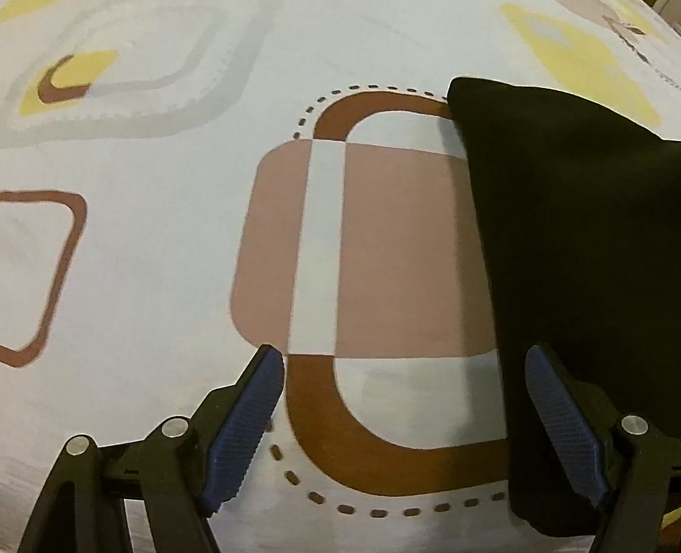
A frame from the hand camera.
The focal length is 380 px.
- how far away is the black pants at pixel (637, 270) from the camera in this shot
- 0.12 m
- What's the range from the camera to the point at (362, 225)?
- 0.18 m
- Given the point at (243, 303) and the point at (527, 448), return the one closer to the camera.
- the point at (527, 448)
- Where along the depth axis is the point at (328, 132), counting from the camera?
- 0.21 m
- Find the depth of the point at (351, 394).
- 0.15 m
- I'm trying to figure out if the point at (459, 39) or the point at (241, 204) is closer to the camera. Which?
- the point at (241, 204)
